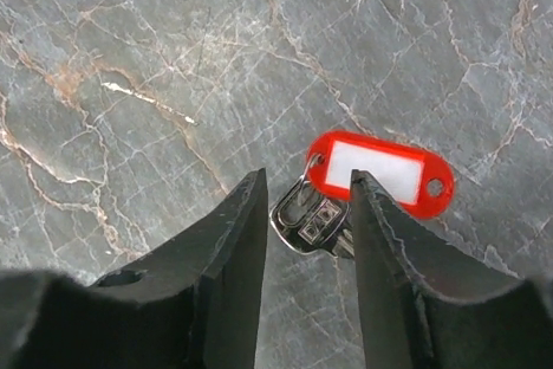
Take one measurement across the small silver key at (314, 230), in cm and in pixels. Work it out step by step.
True size ≈ 2.0 cm
Opposite edges: (300, 253), (334, 200)
Size in the image = sqrt((334 - 300)^2 + (253 - 200)^2) = 63 px
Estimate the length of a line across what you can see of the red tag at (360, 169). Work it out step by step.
True size ≈ 4.9 cm
Opposite edges: (308, 157), (453, 191)
Size in the image = sqrt((453 - 308)^2 + (191 - 157)^2) = 149 px
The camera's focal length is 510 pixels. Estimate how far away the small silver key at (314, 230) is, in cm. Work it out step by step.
Distance from the camera = focal length * true size / size in the image = 510 * 2.0 / 63 = 16.2 cm
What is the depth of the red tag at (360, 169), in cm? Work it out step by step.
Distance from the camera = focal length * true size / size in the image = 510 * 4.9 / 149 = 16.8 cm
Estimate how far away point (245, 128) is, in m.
0.169
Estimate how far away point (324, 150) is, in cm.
16.6
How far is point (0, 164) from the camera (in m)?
0.168
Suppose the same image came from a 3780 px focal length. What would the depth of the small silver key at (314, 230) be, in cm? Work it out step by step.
Distance from the camera = focal length * true size / size in the image = 3780 * 2.0 / 63 = 120.0 cm
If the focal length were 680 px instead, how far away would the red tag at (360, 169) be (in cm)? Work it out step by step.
Distance from the camera = focal length * true size / size in the image = 680 * 4.9 / 149 = 22.4 cm
